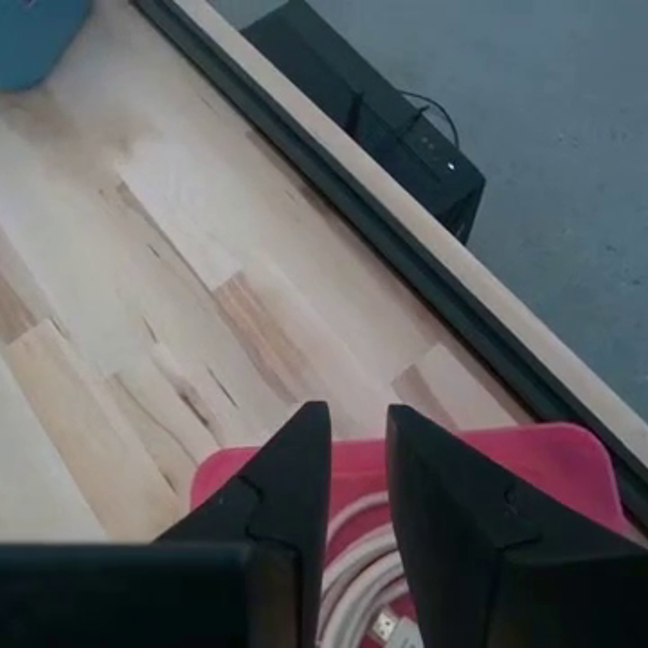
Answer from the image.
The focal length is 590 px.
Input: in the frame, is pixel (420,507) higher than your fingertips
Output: no
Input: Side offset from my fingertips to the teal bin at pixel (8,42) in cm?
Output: 22.1cm to the left
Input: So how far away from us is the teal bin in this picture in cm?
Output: 40.9cm
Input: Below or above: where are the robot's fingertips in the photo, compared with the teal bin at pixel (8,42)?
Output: below
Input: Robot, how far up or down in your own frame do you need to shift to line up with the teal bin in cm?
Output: 10.0cm up
